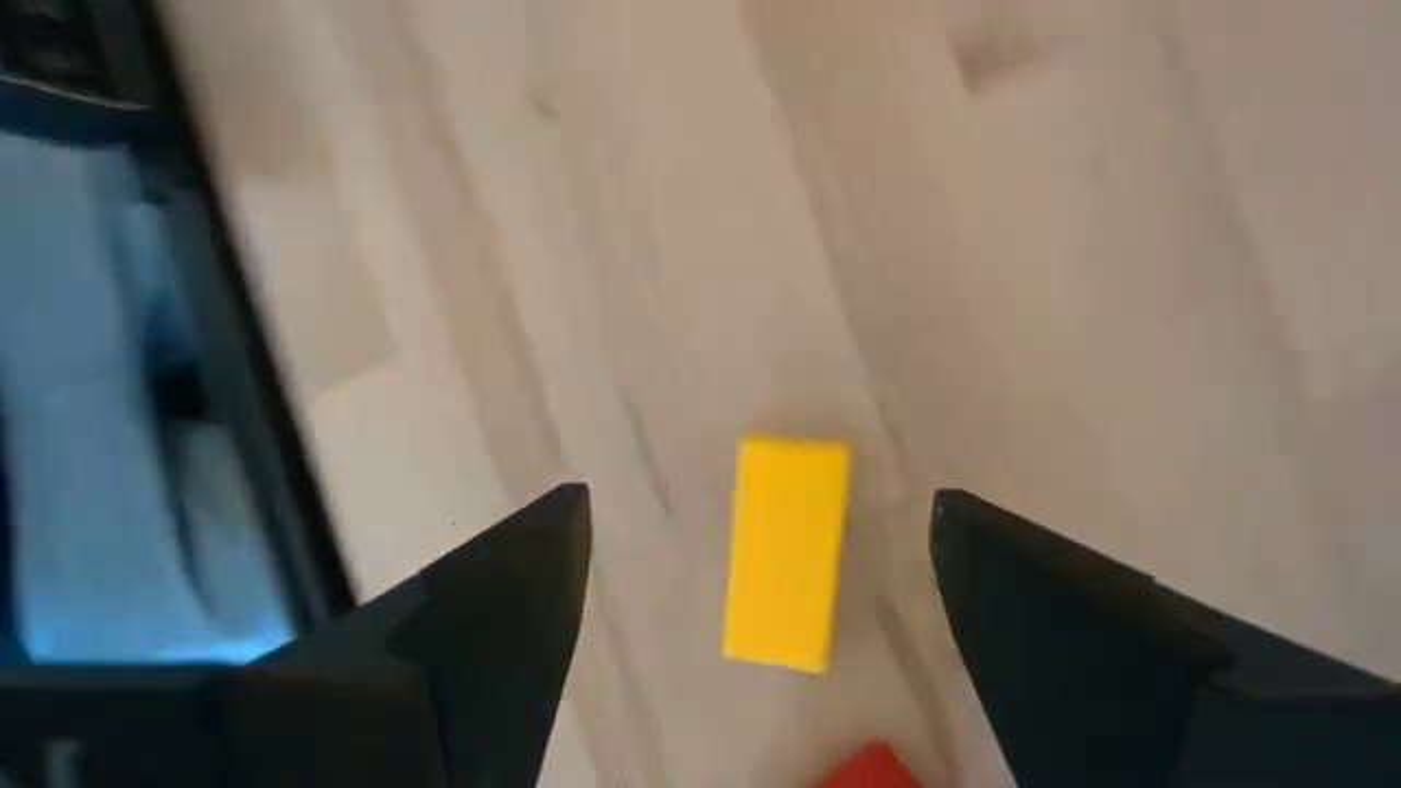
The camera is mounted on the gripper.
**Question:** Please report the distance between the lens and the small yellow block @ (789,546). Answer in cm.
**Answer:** around 19.0 centimeters

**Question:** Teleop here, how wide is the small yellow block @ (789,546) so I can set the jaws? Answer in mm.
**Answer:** around 30 millimeters

